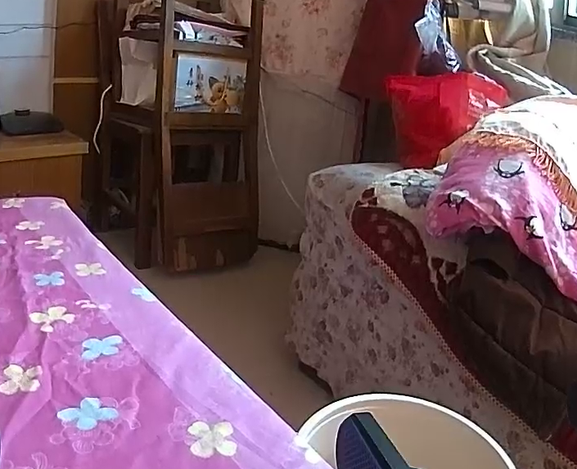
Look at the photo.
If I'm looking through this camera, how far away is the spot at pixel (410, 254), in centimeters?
The spot at pixel (410, 254) sits about 86.2 centimeters away.

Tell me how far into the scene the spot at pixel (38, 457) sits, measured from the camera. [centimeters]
28.1 centimeters, roughly.

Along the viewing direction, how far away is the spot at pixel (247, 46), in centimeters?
Depth: 161.6 centimeters.

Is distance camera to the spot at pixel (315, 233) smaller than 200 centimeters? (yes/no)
yes

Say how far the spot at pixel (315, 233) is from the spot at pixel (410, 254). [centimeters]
27.5 centimeters

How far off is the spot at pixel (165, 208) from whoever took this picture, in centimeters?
Depth: 147.5 centimeters.

